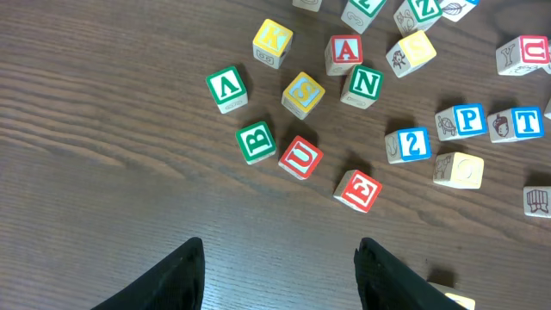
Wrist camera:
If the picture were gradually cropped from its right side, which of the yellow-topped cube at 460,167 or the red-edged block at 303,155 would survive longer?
The red-edged block
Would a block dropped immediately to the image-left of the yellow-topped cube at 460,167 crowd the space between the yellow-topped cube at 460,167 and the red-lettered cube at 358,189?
Yes
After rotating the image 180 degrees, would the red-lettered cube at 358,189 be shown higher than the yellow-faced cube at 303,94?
Yes
